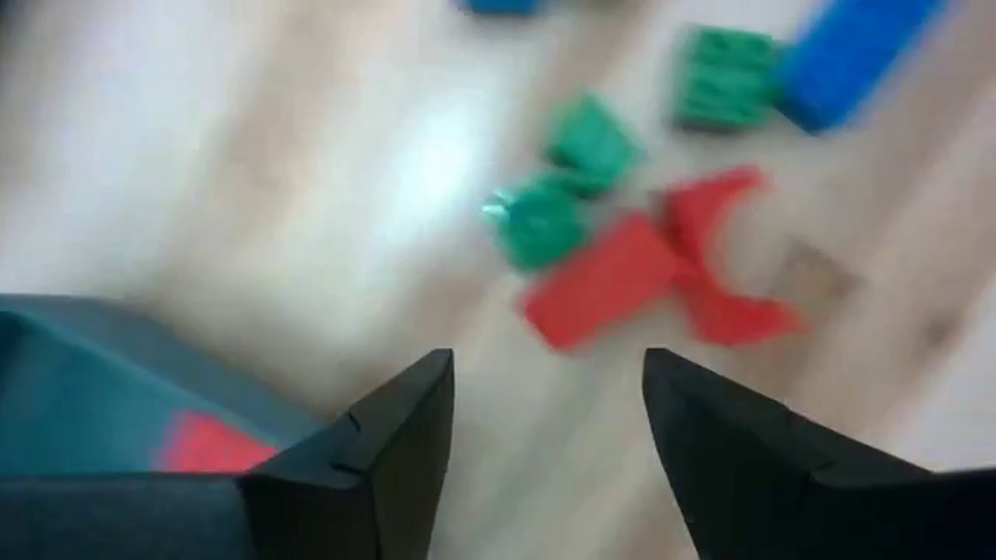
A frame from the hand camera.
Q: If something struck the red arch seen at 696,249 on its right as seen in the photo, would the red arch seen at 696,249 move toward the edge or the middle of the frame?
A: the middle
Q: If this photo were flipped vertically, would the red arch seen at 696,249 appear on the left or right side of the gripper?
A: right
